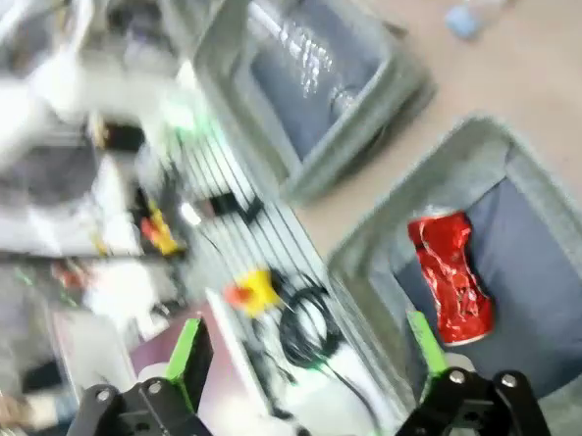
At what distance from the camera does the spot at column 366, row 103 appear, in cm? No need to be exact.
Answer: The camera is 31 cm from the spot at column 366, row 103.
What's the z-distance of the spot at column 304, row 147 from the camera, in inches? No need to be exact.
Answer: I'd estimate 18 in.
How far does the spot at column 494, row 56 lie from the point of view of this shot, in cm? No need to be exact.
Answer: It's 30 cm away.
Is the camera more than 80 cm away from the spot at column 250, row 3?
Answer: No.
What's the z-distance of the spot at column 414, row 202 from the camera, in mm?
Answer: Close to 338 mm.
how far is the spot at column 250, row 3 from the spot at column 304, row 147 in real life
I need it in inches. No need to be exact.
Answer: Roughly 10 in in a straight line.
